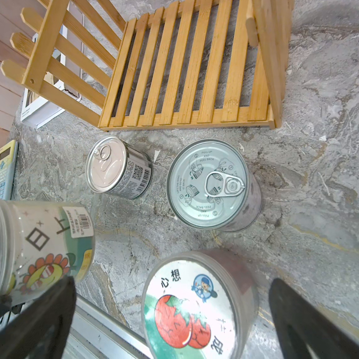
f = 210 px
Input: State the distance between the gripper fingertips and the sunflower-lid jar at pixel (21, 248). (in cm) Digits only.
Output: 12.4
